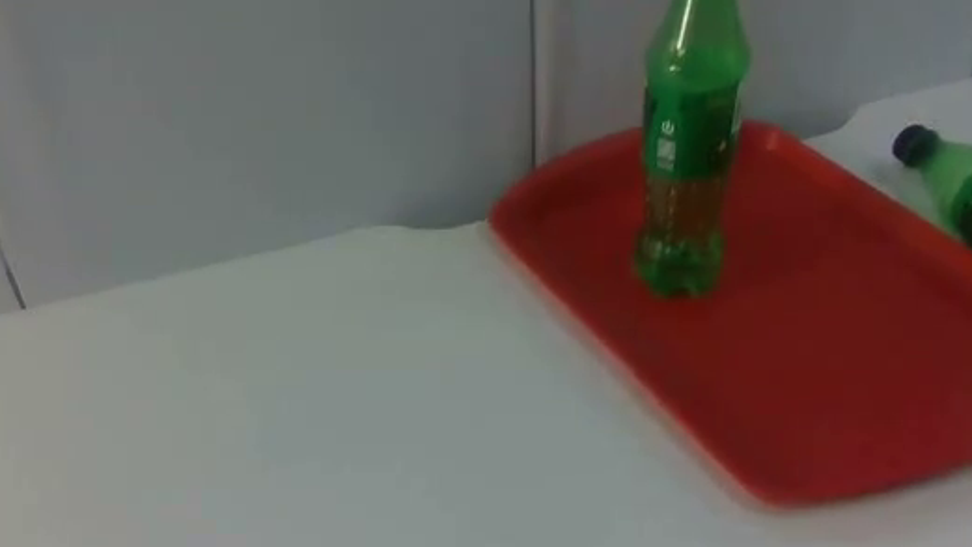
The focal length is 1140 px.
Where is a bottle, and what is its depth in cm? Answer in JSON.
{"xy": [700, 58], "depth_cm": 65.6}
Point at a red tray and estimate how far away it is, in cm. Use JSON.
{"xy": [829, 376], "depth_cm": 69.1}
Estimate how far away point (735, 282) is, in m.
0.772
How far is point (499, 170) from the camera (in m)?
0.875
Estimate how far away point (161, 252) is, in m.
0.825
